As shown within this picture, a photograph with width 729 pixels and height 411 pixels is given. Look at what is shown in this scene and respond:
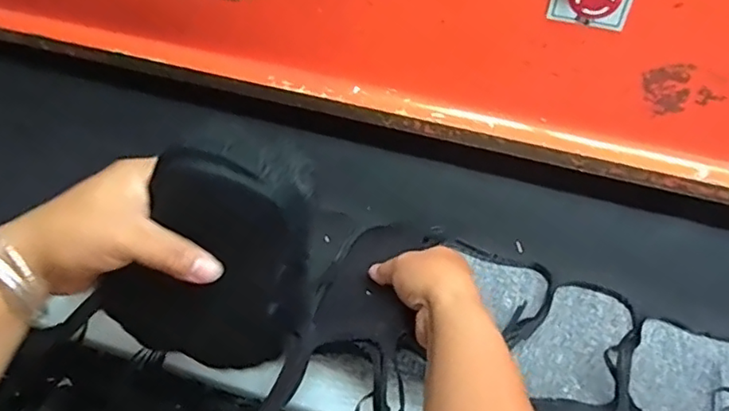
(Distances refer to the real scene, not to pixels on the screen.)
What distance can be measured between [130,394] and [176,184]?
0.255 meters

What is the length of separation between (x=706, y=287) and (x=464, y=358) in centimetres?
31.9

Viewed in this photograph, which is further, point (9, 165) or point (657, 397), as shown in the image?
point (9, 165)

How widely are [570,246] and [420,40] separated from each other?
25.0 cm

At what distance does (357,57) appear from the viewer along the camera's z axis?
0.596 metres

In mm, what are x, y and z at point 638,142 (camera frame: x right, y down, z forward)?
(260, -59, 564)

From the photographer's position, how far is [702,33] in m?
0.465

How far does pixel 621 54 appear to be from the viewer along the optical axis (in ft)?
1.664

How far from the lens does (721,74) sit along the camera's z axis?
1.597 ft

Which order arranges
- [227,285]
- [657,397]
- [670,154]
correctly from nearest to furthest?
1. [227,285]
2. [657,397]
3. [670,154]

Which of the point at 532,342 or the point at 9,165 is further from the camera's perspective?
the point at 9,165

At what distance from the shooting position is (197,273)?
1.190 ft

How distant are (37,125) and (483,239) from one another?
52.8 centimetres

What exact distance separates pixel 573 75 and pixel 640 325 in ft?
0.770

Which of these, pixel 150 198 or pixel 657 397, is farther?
pixel 657 397

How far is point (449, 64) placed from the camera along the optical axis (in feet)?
1.882

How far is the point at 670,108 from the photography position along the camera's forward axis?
1.726ft

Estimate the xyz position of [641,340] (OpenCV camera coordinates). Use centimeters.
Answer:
(24.8, 12.1, 53.4)

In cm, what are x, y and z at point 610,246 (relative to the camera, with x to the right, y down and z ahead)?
(24.5, 4.1, 59.4)

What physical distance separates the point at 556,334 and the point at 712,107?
0.781 ft

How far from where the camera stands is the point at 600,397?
1.656ft

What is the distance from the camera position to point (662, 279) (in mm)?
572

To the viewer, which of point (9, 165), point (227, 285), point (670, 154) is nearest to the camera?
point (227, 285)
